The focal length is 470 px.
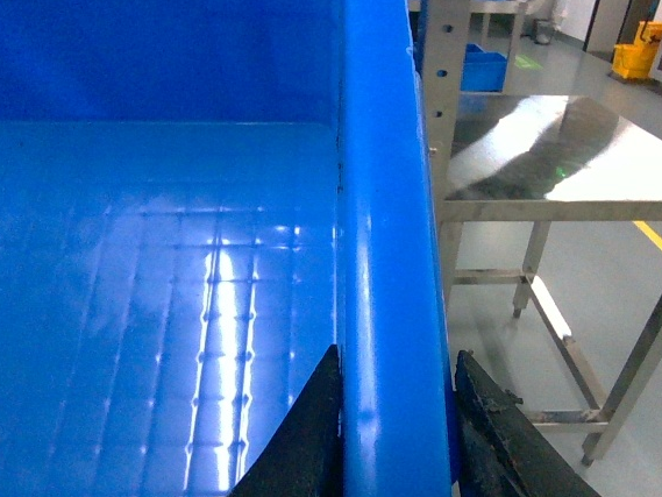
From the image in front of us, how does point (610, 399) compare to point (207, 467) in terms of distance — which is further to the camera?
point (610, 399)

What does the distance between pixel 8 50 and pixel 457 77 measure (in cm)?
46.9

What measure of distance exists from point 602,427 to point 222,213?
3.867 feet

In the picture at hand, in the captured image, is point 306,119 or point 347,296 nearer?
point 347,296

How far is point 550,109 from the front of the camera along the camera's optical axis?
112.8 centimetres

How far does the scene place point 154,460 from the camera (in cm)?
21.4

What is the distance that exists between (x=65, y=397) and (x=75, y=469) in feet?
0.111

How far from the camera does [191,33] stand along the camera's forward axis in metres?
0.227

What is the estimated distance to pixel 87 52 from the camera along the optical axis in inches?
9.53

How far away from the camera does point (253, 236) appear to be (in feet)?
0.861

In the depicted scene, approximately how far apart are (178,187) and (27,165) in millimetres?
95

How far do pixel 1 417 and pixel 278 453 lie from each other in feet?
0.725

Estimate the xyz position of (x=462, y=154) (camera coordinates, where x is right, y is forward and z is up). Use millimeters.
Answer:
(260, 916, 187)

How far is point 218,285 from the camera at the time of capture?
0.252m

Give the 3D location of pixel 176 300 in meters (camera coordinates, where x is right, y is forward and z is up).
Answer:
(-0.082, 0.249, -0.028)

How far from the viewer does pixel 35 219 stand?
10.72 inches

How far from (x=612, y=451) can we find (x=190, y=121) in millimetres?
1450

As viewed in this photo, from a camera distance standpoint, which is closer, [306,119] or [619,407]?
[306,119]

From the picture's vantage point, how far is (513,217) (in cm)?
76.8

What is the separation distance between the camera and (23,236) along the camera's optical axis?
0.877ft

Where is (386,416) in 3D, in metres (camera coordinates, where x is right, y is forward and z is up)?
(0.009, 0.072, -0.026)

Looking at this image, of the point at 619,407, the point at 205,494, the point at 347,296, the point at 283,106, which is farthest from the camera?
the point at 619,407

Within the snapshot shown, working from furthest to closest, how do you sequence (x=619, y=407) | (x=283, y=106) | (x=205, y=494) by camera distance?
(x=619, y=407) > (x=283, y=106) > (x=205, y=494)
